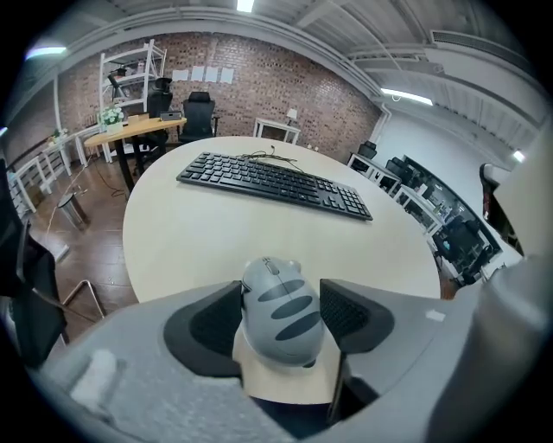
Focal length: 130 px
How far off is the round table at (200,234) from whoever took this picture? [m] 0.157 metres
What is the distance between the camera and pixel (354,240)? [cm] 22.1 centimetres
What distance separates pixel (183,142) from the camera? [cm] 139.3 centimetres
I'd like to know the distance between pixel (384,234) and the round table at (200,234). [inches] 15.2 inches
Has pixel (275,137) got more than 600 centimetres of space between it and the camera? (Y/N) N
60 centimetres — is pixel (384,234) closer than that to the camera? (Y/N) Y
